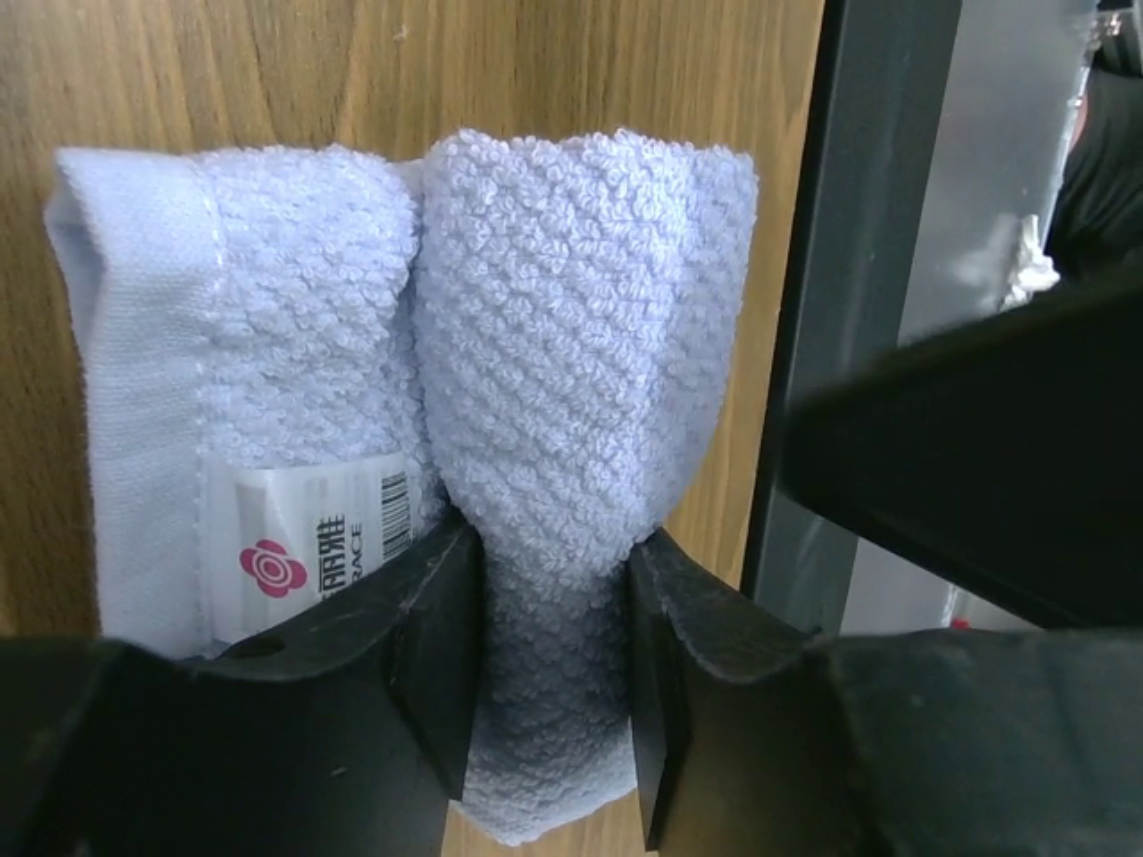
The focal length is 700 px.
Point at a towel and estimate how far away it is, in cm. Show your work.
Location: (236, 277)
Endpoints: (88, 406), (417, 377)
Size in the image = sqrt((417 - 88)^2 + (406 - 377)^2) = 330 px
Physical size ≈ 4.7 cm
Depth = focal length * physical size / size in the image = 700 * 4.7 / 330 = 10.0 cm
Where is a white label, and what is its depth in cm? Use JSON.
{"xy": [295, 534], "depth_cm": 10.6}
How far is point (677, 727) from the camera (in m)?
0.075
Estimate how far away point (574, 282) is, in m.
0.106
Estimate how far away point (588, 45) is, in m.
0.148
